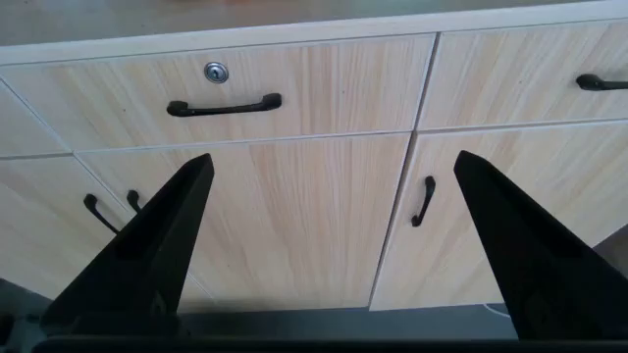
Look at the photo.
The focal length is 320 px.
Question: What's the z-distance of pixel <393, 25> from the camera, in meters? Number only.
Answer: 0.313

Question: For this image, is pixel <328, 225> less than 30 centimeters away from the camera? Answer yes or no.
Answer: no

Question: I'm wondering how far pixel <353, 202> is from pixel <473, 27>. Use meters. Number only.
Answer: 0.346

